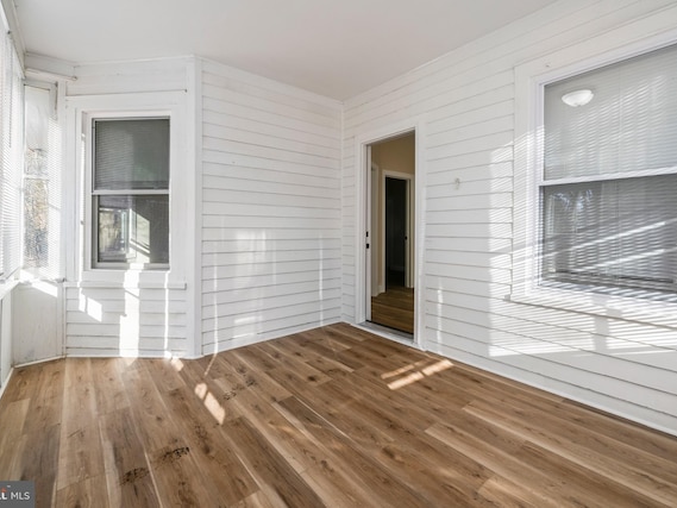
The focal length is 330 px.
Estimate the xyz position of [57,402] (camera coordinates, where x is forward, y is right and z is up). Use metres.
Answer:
(2.24, -1.94, -1.03)

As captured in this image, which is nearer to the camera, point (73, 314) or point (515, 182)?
point (515, 182)

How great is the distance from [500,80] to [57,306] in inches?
170

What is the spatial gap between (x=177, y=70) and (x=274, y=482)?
3.37 metres

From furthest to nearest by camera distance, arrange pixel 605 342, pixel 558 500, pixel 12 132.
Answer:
pixel 12 132
pixel 605 342
pixel 558 500

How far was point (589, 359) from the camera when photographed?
2.25m

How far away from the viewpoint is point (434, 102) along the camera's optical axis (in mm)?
3102

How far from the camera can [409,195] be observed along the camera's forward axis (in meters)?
6.43

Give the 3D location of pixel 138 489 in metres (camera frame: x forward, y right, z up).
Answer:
(1.49, -0.92, -1.08)

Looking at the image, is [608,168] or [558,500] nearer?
[558,500]

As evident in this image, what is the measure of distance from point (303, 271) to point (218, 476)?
242cm

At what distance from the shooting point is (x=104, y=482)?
1530 millimetres

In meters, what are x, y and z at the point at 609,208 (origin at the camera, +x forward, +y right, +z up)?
(2.20, 1.80, 0.30)

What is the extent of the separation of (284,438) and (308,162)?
2877mm

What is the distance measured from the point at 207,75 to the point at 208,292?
6.73 feet

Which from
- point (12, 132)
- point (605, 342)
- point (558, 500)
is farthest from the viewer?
point (12, 132)

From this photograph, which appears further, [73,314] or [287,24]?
[73,314]

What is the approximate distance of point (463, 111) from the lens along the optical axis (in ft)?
9.46

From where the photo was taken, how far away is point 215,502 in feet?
4.70

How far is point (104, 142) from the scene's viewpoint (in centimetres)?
308

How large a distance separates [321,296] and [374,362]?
1.26 m

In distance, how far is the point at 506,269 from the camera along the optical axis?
2656 mm

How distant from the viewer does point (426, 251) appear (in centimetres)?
319
